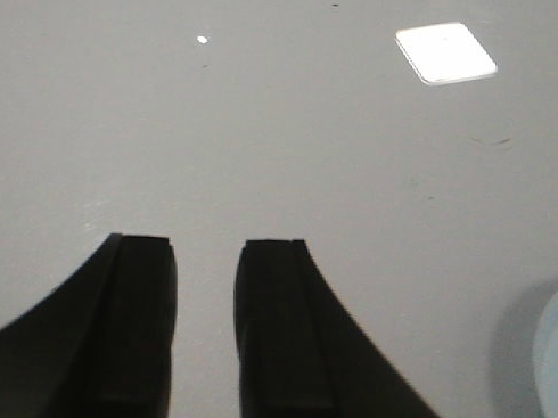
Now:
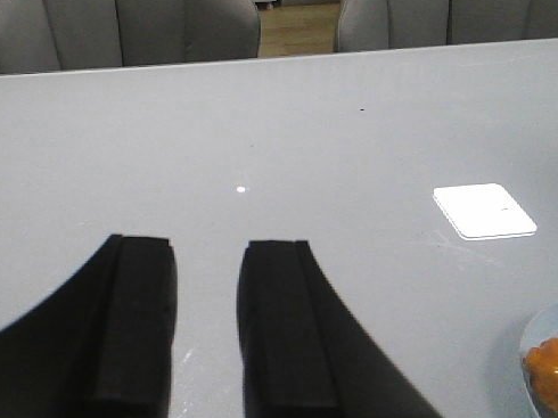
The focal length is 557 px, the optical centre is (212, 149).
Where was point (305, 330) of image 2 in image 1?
on the gripper
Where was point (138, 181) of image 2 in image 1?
[69, 124]
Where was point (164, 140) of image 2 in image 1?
[99, 62]
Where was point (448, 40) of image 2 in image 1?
out of view
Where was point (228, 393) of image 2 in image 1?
out of view
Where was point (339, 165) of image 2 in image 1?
[311, 89]
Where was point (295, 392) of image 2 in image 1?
on the gripper
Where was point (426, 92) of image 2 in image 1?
out of view
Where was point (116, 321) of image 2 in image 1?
on the gripper
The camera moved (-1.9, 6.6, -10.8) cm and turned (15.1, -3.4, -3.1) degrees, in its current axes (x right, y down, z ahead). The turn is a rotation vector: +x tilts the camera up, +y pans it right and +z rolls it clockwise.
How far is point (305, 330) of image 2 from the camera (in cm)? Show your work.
Same point in image 1: it moves with the camera, so can't triangulate
Depth ≈ 8.5 cm
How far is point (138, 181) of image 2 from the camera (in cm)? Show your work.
Same point in image 1: (69, 124)
Lens distortion: small
With the camera's turn undone = (69, 124) rotated by (-15.1, 3.4, 3.1) degrees = (99, 265)
Shift in y = 265 - 181 = 84 px
Pixels from centre = 265 - 149 = 116 px
Depth = (focal length × move down - pixels from centre × move ahead) / shift = (557 × 6.6 - 116 × (-10.8)) / 84 = (3676.2 - (-1252.8)) / 84 = 4929 / 84 = 58.7 cm
